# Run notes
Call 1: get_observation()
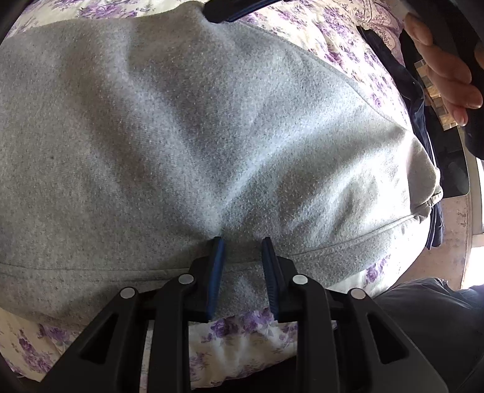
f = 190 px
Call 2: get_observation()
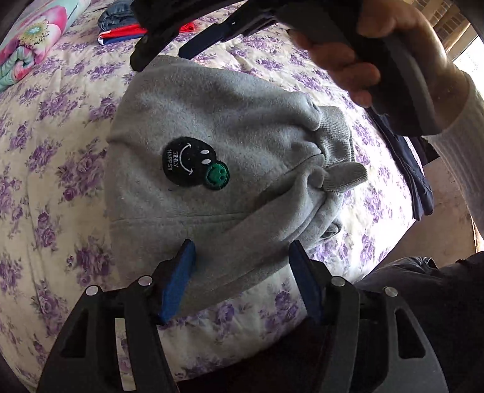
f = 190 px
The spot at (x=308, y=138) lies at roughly 6.3 inches from the camera.
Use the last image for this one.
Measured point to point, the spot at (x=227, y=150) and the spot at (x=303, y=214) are 2.9 inches apart.
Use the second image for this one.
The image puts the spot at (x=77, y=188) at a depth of 5.7 inches.
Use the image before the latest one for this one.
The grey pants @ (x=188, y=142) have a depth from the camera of 3.9 inches.
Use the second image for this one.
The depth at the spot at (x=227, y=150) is 5.4 inches.
